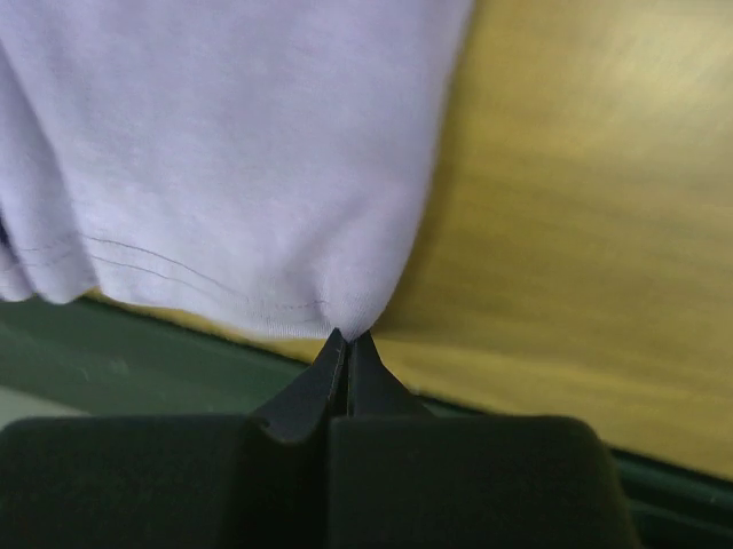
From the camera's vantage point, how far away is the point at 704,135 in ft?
0.271

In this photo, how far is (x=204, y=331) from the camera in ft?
0.583

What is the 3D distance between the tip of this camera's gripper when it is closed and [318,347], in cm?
2.2

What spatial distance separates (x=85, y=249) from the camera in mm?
144

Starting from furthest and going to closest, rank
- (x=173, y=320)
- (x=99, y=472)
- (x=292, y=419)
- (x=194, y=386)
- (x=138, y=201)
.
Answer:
(x=194, y=386), (x=173, y=320), (x=138, y=201), (x=292, y=419), (x=99, y=472)

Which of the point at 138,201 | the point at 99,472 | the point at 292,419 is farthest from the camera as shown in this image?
the point at 138,201

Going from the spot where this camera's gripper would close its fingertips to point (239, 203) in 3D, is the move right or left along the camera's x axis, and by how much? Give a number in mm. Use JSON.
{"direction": "left", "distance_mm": 28}

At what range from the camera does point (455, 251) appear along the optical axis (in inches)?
4.61

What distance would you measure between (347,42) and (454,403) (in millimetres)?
131

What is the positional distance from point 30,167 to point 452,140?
11.5 centimetres

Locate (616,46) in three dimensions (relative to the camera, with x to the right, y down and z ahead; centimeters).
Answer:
(4.2, -3.9, 7.6)

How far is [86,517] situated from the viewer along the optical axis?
0.030 metres

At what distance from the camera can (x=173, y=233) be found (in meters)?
0.133

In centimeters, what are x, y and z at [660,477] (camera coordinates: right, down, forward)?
(11.3, 7.8, 17.3)

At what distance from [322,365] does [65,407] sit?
0.854 feet

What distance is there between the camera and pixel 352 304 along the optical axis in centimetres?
13.0

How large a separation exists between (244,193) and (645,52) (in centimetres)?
9.0

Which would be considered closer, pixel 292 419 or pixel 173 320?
pixel 292 419

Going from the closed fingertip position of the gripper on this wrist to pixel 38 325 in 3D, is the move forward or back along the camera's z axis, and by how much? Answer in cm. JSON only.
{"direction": "forward", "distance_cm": 5.6}

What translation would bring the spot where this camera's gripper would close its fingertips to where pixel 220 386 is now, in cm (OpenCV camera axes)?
(-6.2, 3.0, 5.5)

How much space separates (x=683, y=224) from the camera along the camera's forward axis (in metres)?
0.096

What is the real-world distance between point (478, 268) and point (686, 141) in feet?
0.173

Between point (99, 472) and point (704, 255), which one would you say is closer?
point (99, 472)

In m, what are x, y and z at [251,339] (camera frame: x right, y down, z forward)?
(-0.046, 0.024, 0.173)

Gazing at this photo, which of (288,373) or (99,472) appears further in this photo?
(288,373)

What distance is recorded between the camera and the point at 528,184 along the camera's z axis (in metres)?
0.098

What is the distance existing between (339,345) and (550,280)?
0.059 meters
